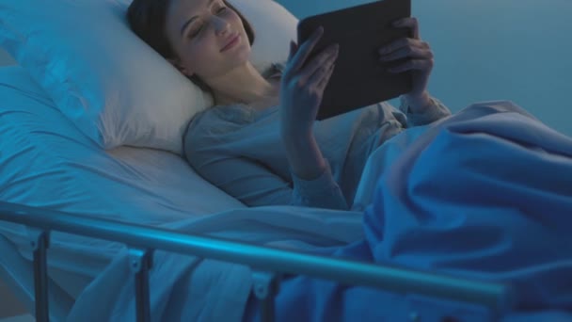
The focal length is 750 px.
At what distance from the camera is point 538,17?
7.40 feet

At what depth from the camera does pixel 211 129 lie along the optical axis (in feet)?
4.78

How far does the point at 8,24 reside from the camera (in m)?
1.38

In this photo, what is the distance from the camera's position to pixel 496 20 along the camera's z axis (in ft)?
7.61

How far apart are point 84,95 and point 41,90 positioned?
0.46 ft

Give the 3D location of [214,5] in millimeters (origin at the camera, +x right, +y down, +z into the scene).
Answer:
(-148, -325, 1556)

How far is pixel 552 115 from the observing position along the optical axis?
228 cm

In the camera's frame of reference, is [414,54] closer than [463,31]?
Yes

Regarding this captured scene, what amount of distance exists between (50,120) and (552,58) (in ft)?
5.10

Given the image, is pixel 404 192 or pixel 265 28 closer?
pixel 404 192

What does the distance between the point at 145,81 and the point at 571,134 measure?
143 centimetres

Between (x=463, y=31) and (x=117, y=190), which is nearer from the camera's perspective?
(x=117, y=190)

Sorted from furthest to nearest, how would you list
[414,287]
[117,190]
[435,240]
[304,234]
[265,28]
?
[265,28] > [117,190] > [304,234] > [435,240] > [414,287]

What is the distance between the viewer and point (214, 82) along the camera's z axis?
1562mm

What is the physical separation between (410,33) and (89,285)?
0.67m

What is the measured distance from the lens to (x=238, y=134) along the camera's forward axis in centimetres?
145

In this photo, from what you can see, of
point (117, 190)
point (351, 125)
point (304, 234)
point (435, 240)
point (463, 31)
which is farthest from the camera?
point (463, 31)

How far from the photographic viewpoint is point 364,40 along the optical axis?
1214 mm

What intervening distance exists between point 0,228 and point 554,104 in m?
1.68

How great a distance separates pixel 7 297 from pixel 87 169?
0.66m

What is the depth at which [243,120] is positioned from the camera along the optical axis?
4.90 ft

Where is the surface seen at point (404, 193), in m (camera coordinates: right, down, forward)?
(0.13, 0.04, 0.85)

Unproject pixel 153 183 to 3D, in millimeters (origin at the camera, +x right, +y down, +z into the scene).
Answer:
(-230, 38, 1296)
